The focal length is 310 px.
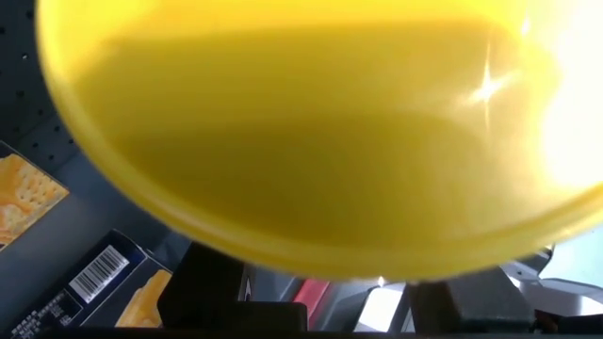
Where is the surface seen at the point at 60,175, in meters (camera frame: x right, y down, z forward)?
(-0.255, 0.002, 0.322)

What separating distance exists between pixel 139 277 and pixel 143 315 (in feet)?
0.150

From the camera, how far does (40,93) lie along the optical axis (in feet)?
0.972

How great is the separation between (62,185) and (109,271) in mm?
168

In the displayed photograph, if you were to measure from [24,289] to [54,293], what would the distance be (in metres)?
0.137

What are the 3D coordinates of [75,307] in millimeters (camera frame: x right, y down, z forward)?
(-144, 85, 194)

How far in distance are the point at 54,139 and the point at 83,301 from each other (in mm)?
213

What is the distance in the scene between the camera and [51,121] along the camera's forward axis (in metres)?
0.316

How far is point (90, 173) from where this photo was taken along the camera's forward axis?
0.333m

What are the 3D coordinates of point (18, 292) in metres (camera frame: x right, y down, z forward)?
(-0.263, 0.110, 0.282)

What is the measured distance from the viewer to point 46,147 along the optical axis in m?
0.318

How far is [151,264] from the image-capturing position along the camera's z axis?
0.221 m

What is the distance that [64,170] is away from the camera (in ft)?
1.065

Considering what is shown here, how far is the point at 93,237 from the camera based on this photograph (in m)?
0.308

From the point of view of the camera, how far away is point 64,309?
193 mm

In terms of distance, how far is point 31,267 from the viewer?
290mm

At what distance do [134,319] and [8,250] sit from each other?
166 mm
